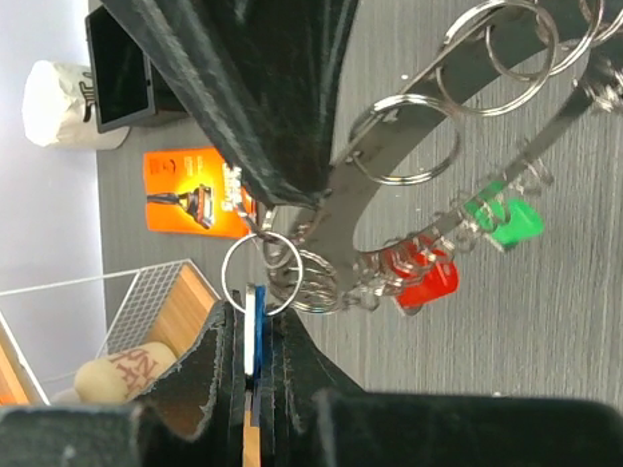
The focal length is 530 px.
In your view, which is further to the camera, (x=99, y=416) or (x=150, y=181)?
(x=150, y=181)

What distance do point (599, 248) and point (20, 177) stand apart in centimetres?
70.0

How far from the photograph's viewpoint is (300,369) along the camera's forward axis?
0.091m

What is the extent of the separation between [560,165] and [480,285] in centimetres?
11.0

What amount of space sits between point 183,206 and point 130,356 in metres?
0.200

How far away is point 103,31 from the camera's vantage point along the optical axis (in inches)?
24.95

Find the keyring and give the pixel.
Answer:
[468, 58]

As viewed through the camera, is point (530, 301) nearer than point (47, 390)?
Yes

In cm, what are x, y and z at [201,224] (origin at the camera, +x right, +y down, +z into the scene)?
(-13.0, -1.1, 61.1)

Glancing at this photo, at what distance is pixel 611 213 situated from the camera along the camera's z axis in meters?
0.378

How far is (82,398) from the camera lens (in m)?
0.586

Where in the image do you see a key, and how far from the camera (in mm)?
(260,325), 115 mm

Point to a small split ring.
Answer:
(262, 274)

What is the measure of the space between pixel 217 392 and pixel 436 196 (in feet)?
1.306

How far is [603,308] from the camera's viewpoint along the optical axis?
386mm

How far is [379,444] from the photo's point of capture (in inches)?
1.28

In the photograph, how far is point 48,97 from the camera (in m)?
0.632

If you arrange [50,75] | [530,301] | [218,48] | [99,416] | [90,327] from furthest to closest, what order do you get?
[90,327]
[50,75]
[530,301]
[218,48]
[99,416]

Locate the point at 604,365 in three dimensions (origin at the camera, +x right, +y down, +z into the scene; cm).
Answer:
(21.0, 9.5, 38.9)

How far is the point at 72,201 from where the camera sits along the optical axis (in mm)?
771
